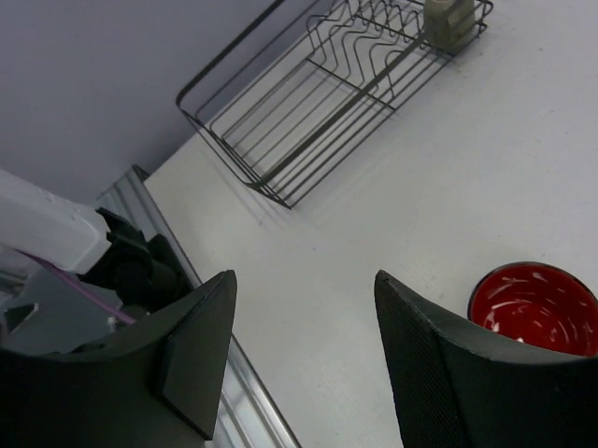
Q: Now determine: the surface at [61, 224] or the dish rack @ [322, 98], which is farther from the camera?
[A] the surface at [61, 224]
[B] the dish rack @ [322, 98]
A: [B] the dish rack @ [322, 98]
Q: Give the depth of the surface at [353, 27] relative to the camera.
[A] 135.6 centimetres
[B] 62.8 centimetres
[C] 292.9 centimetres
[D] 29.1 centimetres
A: [B] 62.8 centimetres
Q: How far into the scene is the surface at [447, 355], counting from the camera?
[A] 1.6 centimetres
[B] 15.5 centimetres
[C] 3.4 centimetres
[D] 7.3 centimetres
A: [D] 7.3 centimetres
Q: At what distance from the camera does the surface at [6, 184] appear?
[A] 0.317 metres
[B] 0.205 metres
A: [A] 0.317 metres
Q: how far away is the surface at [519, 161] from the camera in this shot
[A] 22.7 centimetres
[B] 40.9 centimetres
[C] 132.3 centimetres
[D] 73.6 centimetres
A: [B] 40.9 centimetres
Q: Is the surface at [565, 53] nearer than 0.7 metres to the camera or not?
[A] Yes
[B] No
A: [A] Yes
